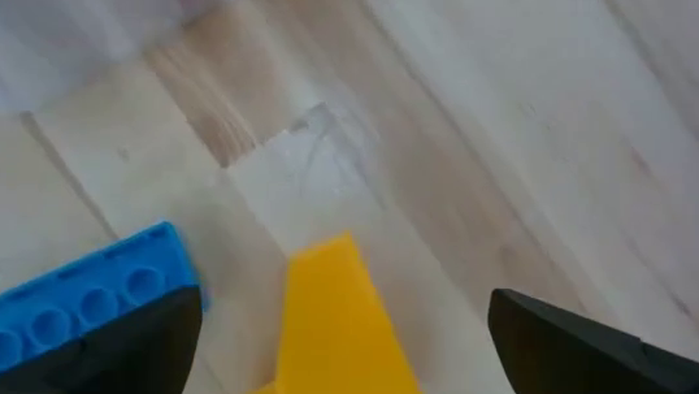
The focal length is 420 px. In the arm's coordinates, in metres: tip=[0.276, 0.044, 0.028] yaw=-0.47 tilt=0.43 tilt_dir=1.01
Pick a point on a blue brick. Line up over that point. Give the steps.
Blue brick: at (61, 306)
Where the gripper would land: (332, 293)
Offset right in the picture ≈ -0.088 m
Offset up in the picture ≈ -0.004 m
Picture right, in the arm's axes = (cos(yaw), sin(yaw)) = (cos(-0.47), sin(-0.47)) = (0.892, -0.453)
Picture up, in the arm's axes = (-sin(yaw), cos(yaw)) = (0.453, 0.892)
Move = offset right × picture right + offset up × picture up = -0.088 × (0.892, -0.453) + (-0.004) × (0.453, 0.892) = (-0.080, 0.036) m
New position = tip + move = (0.276, 0.044) + (-0.080, 0.036) = (0.196, 0.080) m
Length of the move = √((-0.080)² + 0.036²) = 0.088 m
Already lined up (within 0.02 m)? 0.088 ≥ 0.02, so no
